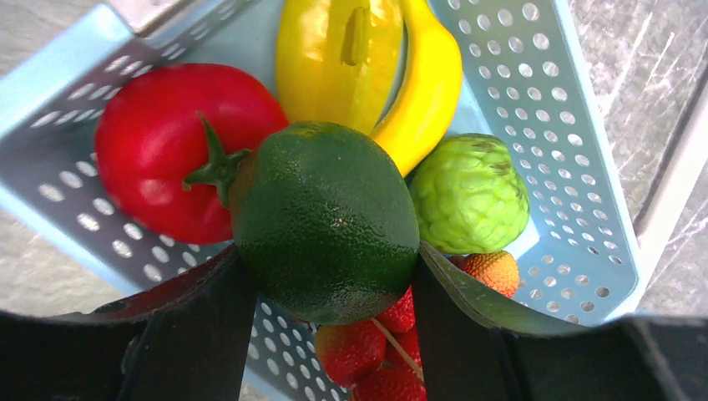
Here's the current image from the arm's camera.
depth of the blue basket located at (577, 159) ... 206 millimetres
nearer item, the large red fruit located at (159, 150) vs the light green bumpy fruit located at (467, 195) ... the large red fruit
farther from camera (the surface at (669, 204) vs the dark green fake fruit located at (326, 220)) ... the surface at (669, 204)
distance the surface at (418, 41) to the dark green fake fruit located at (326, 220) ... 139 millimetres
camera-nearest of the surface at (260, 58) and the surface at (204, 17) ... the surface at (204, 17)
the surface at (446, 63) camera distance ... 194 millimetres
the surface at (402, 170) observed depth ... 203 millimetres
